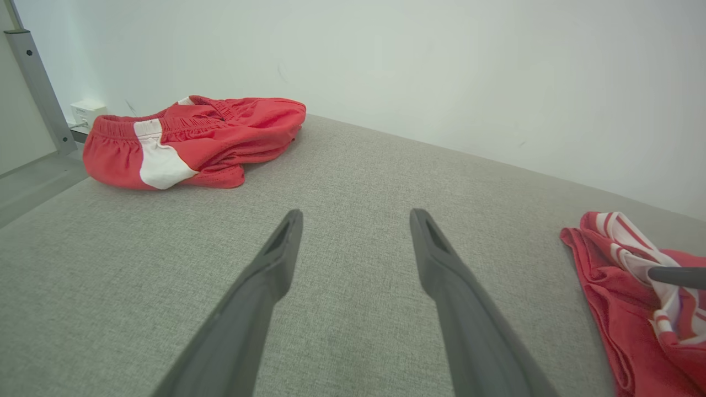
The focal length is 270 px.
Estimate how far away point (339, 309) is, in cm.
18.9
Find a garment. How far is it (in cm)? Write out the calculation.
Position in the image: (187, 145)
Opposite edges: (86, 143), (292, 140)
Span in the image = √((292 − 86)² + (143 − 140)²) = 206 px
Physical span ≈ 20.7 cm
Depth = focal length × physical span / span in the image = 270 × 20.7 / 206 = 27.1 cm
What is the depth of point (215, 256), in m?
0.21
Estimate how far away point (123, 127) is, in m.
0.25
